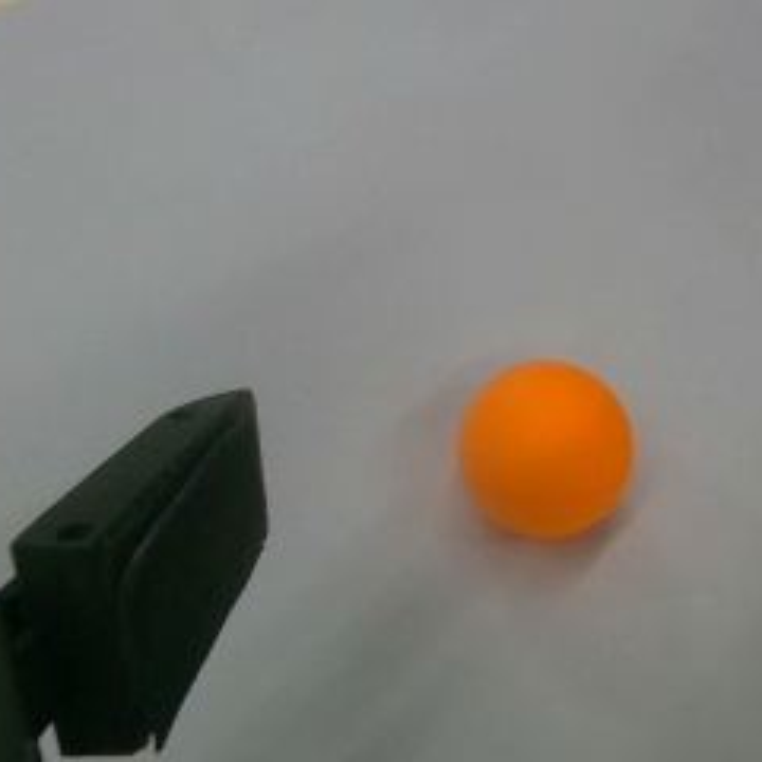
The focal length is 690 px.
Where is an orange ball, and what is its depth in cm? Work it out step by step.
Pixel: (544, 449)
Edge pixels: (546, 360), (546, 538)
Apparent size = 538 − 360 = 178 px
Real size ≈ 3.9 cm
Distance from the camera = focal length × real size / apparent size = 690 × 3.9 / 178 = 15.1 cm
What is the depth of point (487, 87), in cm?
27.0
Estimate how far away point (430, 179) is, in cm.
23.5
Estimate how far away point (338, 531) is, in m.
0.161
